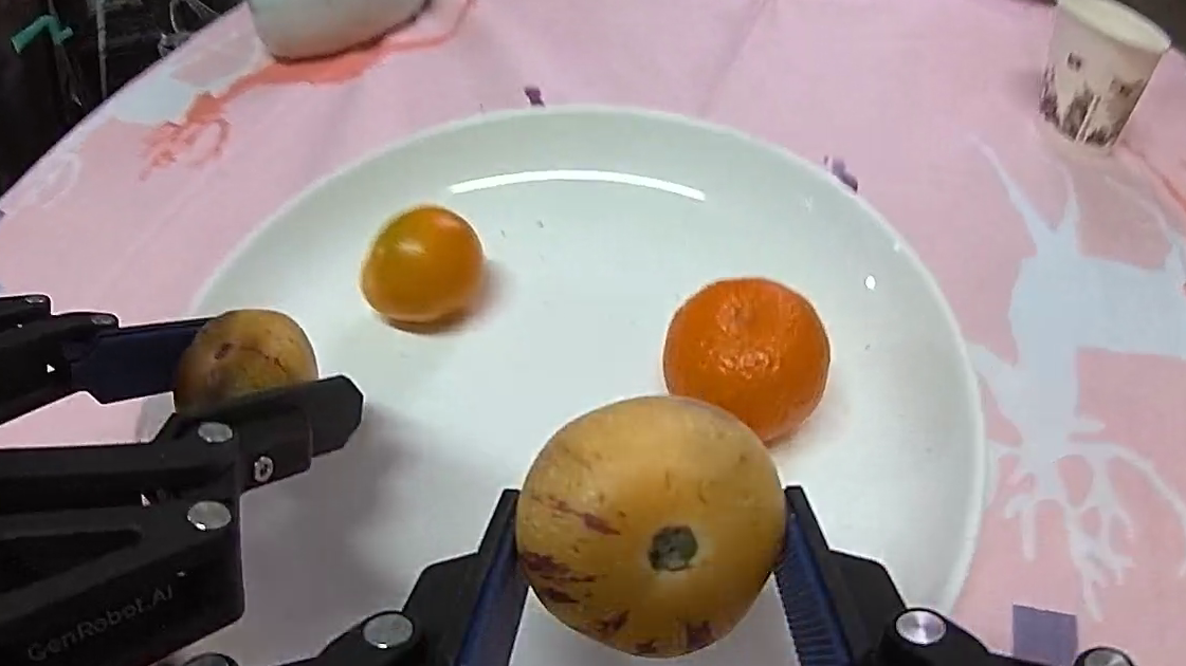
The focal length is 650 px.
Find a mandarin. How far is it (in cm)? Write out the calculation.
Location: (748, 358)
Edges: (675, 310), (824, 391)
Apparent span = sqrt((824 - 675)^2 + (391 - 310)^2) = 170 px
True span: about 4.6 cm
Distance = focal length * true span / apparent span = 650 * 4.6 / 170 = 17.6 cm
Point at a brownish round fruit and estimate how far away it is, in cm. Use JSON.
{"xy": [244, 353], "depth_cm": 13.1}
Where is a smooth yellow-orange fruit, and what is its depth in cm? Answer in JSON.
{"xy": [421, 267], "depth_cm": 19.8}
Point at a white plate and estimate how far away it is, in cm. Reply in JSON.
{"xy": [877, 241], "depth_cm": 20.9}
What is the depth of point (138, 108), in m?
0.345
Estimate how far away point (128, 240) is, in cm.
25.9
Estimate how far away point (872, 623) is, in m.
0.077
